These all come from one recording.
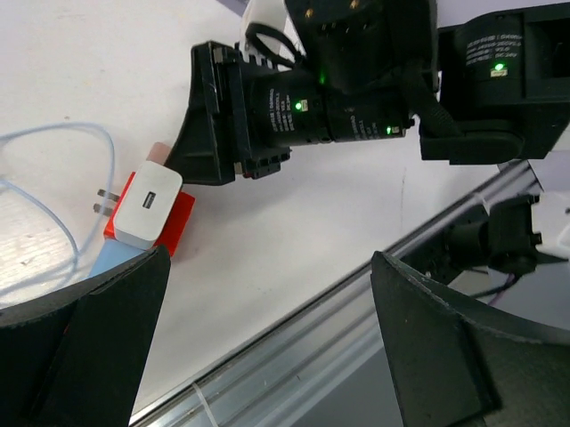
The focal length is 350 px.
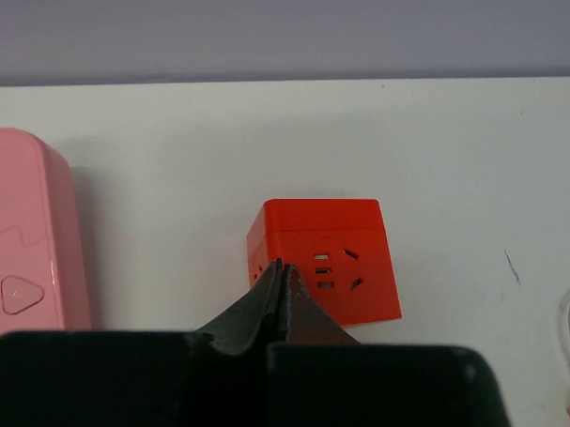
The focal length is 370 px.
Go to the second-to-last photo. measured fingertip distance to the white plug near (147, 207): 13 centimetres
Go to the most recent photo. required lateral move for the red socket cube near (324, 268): Right
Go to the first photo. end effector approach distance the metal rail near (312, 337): 7 centimetres
